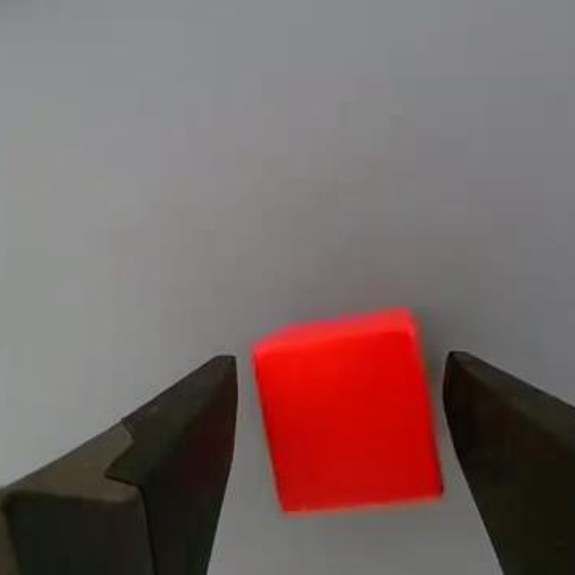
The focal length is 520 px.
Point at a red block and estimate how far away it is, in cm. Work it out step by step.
Position in the image: (345, 409)
Endpoints: (265, 428), (428, 402)
Apparent span = √((428 - 265)² + (428 - 402)²) = 165 px
True span ≈ 2.8 cm
Depth = focal length · true span / apparent span = 520 · 2.8 / 165 = 8.8 cm
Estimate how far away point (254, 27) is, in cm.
11.6
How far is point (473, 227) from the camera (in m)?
0.112
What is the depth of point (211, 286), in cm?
12.1
